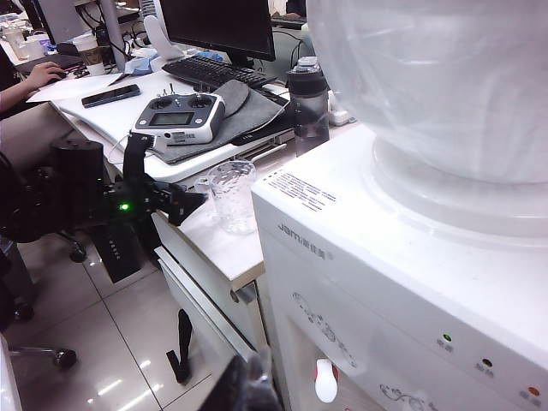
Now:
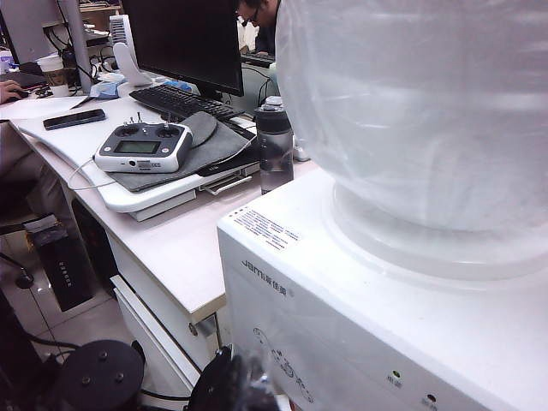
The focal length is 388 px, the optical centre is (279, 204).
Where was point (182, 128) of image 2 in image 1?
[214, 98]
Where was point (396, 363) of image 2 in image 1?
[446, 326]
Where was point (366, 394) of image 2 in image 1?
[414, 358]
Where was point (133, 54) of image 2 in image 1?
[163, 26]
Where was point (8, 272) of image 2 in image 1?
[63, 247]
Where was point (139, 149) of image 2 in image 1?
[173, 121]
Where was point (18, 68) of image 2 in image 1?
[56, 51]
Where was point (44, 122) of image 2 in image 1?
[83, 100]
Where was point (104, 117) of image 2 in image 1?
[138, 92]
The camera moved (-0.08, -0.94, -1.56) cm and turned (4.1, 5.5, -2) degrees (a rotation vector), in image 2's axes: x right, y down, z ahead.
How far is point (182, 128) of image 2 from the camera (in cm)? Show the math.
Same point in image 1: (214, 98)
Lens distortion: small
With the camera's turn undone = (214, 98) rotated by (-4.1, -5.5, 2) degrees = (180, 123)
Parallax in y = 123 − 128 = -5 px, too small to triangulate
Estimated depth ≈ 85.2 cm
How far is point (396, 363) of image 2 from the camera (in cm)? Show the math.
Same point in image 1: (446, 326)
Lens distortion: small
With the camera's turn undone = (446, 326) rotated by (-4.1, -5.5, 2) degrees = (402, 357)
Parallax in x = 402 − 396 = 6 px, too small to triangulate
Estimated depth ≈ 24.6 cm
